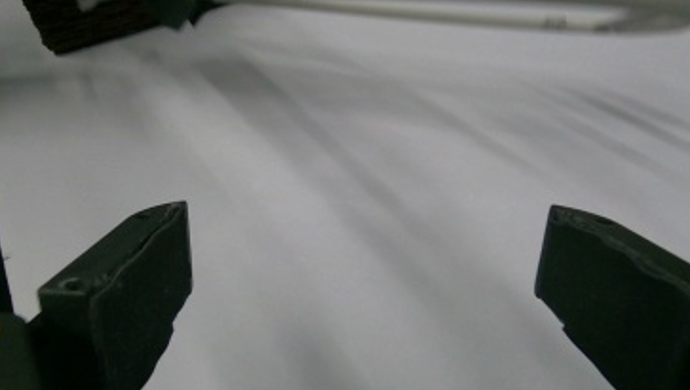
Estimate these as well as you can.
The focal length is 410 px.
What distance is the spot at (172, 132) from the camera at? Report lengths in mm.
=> Roughly 269mm.
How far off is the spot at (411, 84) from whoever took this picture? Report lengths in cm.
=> It's about 29.6cm away.
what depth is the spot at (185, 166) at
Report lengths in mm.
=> About 247mm from the camera.
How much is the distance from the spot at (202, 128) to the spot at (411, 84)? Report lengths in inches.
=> Around 5.8in, point to point.
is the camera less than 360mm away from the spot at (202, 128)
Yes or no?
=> yes
